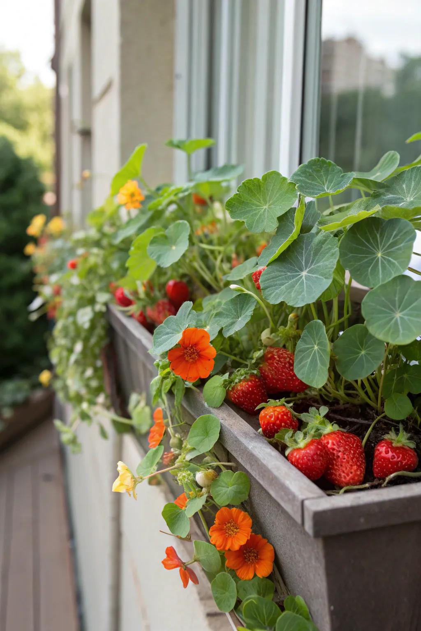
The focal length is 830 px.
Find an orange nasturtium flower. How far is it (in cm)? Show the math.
Location: (193, 355)
Edge pixels: (186, 380), (200, 329)
Apparent size = √((200 − 186)² + (380 − 329)²) = 53 px
Real size ≈ 4.0 cm
Depth = focal length × real size ÷ apparent size = 830 × 4.0 ÷ 53 = 62.6 cm
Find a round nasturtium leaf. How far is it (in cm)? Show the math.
Location: (301, 270)
Edge pixels: (267, 301), (336, 238)
Apparent size = √((336 − 267)² + (301 − 238)²) = 93 px
Real size ≈ 6.3 cm
Depth = focal length × real size ÷ apparent size = 830 × 6.3 ÷ 93 = 56.2 cm
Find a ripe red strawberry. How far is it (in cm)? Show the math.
Location: (344, 458)
Edge pixels: (336, 426), (351, 485)
Apparent size = √((351 − 336)² + (485 − 426)²) = 61 px
Real size ≈ 4.0 cm
Depth = focal length × real size ÷ apparent size = 830 × 4.0 ÷ 61 = 54.4 cm
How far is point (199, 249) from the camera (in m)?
0.921
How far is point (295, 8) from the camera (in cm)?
83.9
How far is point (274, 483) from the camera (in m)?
0.512
